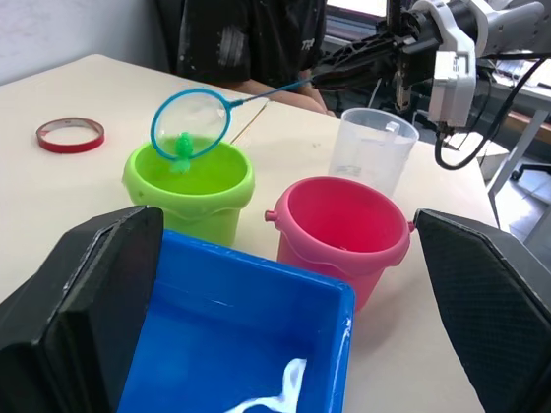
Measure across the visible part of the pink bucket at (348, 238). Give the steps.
Physical size ~ 10.3 cm
Edge pixels: (282, 197), (391, 266)
Size in pixels = sqrt((391 - 282)**2 + (266 - 197)**2) = 129 px
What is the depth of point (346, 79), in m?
0.344
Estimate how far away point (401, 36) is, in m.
0.325
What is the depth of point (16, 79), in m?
0.698
